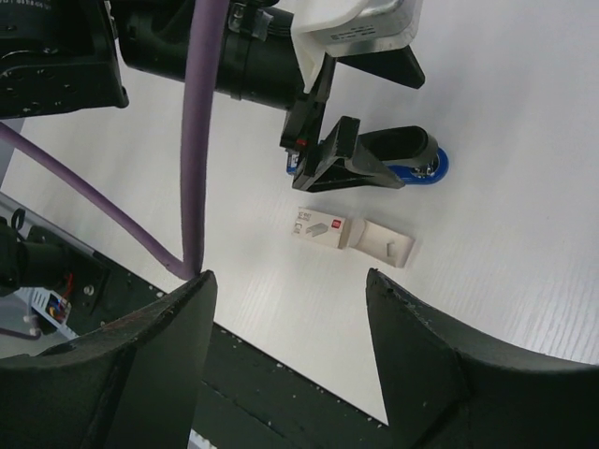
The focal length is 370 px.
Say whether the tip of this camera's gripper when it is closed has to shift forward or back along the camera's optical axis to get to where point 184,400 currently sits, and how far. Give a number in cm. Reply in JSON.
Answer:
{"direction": "back", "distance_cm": 4.2}

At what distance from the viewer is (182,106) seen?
488 mm

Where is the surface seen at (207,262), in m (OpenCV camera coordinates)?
(-0.109, 0.041, 0.436)

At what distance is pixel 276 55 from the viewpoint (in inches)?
8.13

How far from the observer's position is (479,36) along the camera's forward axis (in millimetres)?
337

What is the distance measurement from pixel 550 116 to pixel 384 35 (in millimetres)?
234

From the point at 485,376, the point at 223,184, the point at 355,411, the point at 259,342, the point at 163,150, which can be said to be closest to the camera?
the point at 485,376

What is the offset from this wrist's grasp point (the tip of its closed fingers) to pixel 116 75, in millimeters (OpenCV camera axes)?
(-94, -101, 44)

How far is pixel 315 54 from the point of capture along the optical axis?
17.3 cm

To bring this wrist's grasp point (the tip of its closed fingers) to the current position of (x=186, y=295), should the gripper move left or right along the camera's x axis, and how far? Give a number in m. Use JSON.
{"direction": "left", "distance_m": 0.030}

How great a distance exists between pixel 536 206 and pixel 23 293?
0.707 metres

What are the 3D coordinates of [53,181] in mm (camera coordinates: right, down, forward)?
(-399, -76, 590)

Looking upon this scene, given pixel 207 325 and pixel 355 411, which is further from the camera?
pixel 355 411

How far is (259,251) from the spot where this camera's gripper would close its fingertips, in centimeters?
26.1

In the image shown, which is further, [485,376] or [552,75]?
[552,75]

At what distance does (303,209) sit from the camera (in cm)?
37.4

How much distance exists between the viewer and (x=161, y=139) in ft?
1.629

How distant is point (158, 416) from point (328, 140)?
0.529ft

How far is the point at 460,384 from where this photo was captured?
65 millimetres

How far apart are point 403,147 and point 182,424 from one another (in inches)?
9.77

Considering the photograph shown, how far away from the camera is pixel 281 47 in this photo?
205 mm

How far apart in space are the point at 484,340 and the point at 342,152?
0.415 feet

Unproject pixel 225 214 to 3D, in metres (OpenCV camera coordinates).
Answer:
(-0.088, -0.015, 0.434)

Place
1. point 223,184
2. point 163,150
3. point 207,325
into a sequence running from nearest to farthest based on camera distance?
1. point 207,325
2. point 223,184
3. point 163,150

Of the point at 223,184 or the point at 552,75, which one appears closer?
the point at 552,75

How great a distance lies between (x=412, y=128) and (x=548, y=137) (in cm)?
12.1

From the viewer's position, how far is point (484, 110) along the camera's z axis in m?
0.327
